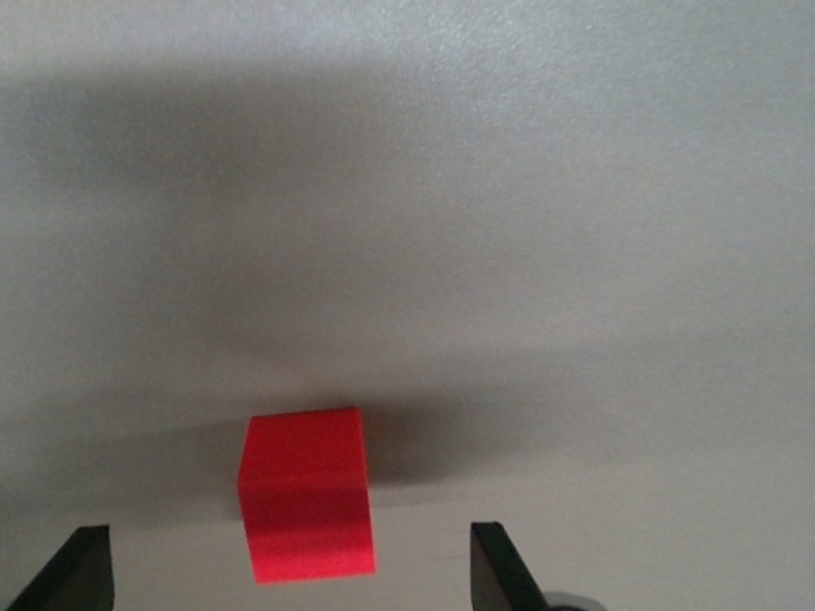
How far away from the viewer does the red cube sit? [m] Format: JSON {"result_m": 0.165}
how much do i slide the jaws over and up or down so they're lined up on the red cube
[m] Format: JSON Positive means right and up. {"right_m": 0.003, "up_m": 0.014}
